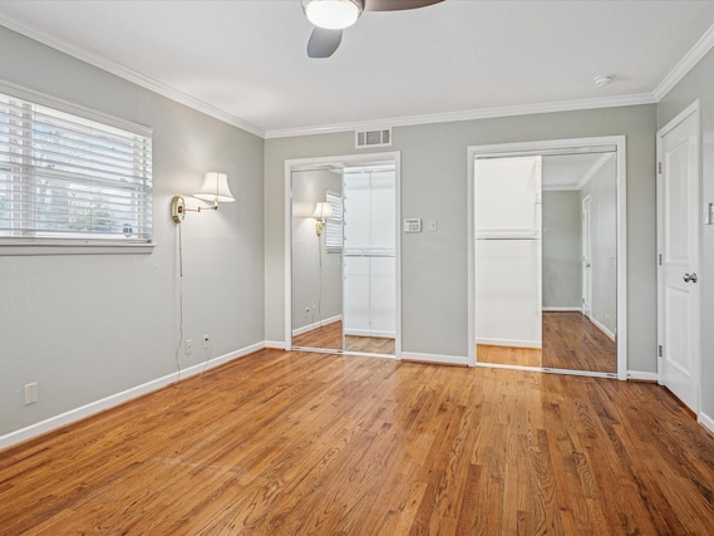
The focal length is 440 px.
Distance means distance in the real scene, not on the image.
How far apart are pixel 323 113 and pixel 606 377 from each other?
3.79 m

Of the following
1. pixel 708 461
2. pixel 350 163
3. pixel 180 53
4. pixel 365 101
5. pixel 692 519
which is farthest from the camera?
pixel 350 163

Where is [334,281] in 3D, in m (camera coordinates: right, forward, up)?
(-0.28, 5.33, -0.17)

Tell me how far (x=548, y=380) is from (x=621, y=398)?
2.06ft

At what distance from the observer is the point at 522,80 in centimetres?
361

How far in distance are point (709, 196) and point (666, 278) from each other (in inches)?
43.4

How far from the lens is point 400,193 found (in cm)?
470

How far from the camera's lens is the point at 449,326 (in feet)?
15.0

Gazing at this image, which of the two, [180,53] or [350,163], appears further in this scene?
[350,163]

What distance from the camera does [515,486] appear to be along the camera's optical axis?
221 centimetres

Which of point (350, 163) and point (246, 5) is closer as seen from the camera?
point (246, 5)

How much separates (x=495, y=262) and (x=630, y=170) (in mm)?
1781

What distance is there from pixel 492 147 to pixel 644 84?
1.32m

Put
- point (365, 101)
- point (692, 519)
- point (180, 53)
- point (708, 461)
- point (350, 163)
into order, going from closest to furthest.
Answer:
point (692, 519) → point (708, 461) → point (180, 53) → point (365, 101) → point (350, 163)

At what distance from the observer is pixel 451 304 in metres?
4.54

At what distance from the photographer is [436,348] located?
4.62 m

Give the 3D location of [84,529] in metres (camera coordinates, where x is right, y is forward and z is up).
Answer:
(-1.18, 1.88, -1.13)

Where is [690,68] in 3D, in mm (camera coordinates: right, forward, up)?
(2405, 3135, 1438)

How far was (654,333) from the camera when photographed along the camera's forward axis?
395cm

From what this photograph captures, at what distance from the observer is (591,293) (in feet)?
14.3

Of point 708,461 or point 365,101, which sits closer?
point 708,461

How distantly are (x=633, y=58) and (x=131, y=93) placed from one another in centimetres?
382

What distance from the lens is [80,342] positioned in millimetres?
3094
